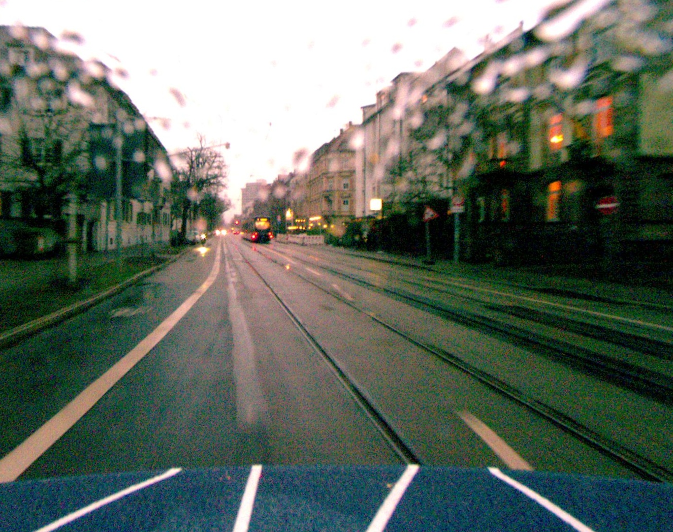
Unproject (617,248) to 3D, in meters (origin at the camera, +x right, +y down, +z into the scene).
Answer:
(12.32, -0.91, 23.54)

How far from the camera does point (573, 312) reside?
1100 cm

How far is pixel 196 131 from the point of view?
4072cm

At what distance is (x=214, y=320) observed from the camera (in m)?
8.43

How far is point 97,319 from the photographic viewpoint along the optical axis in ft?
28.0

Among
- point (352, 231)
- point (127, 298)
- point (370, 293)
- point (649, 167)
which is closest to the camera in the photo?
point (127, 298)

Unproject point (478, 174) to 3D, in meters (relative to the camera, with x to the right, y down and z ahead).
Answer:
(8.67, -6.01, 31.52)

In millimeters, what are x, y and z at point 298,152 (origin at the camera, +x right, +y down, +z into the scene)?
(-4204, -11438, 46064)

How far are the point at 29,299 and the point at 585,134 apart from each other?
80.8 ft

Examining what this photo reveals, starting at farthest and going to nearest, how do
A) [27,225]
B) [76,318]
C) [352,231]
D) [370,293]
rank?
[352,231], [27,225], [370,293], [76,318]

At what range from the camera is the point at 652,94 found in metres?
23.2

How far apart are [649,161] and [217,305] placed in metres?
21.9

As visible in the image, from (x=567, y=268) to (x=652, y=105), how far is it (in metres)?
8.63

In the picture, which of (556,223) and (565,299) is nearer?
(565,299)

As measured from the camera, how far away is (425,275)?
19.5 metres

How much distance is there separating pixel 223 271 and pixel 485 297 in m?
9.96

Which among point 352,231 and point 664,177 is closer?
point 664,177

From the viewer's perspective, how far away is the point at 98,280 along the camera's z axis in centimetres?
1315

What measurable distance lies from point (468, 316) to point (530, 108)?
23.7 metres

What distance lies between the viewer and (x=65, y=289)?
1042 cm

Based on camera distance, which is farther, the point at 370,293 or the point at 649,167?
the point at 649,167

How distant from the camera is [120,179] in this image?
1679 centimetres

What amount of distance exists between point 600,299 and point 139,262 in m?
17.8
